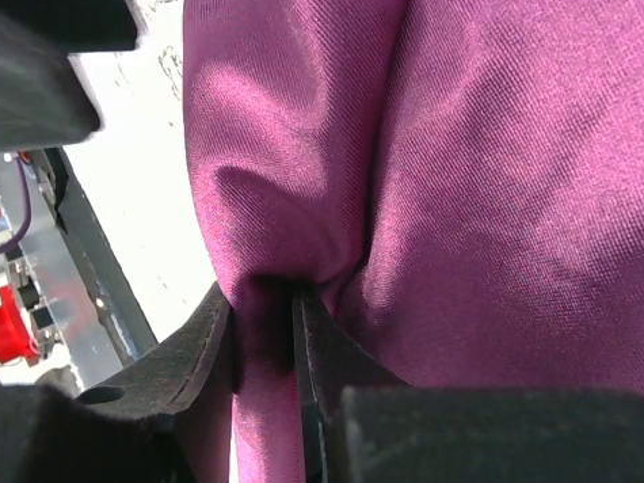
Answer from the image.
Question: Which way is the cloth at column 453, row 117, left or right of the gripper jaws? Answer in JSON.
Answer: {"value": "right"}

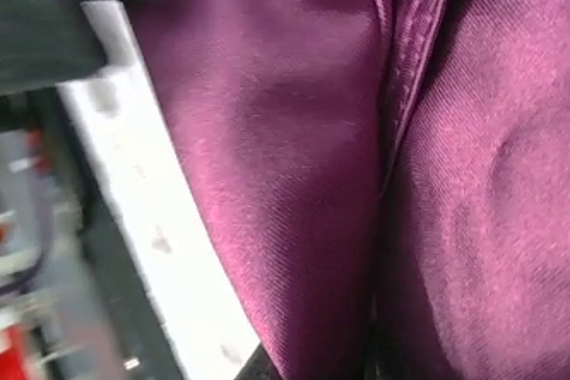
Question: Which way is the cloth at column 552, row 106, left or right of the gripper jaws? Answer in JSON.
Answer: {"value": "right"}

